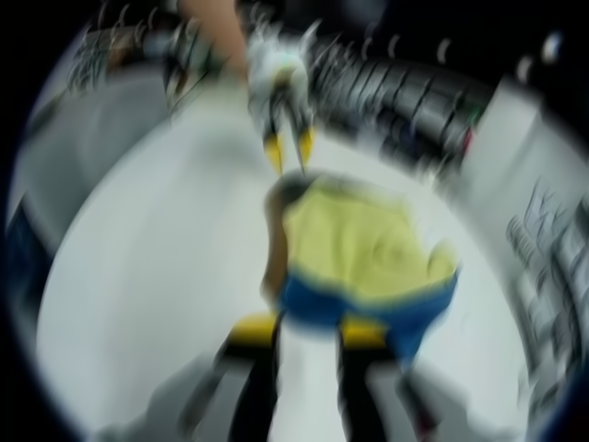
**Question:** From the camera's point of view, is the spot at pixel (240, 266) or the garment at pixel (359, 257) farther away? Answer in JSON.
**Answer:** {"estimate": "garment at pixel (359, 257)"}

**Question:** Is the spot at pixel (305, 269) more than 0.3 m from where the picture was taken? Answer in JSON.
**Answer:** {"estimate": false}

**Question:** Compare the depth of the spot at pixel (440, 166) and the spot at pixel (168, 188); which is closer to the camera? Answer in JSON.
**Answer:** {"estimate": "spot at pixel (168, 188)"}

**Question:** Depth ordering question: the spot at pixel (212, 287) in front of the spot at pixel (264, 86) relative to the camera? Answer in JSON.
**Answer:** {"estimate": true}

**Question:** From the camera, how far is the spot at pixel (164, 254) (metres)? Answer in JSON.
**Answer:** {"estimate_m": 0.15}

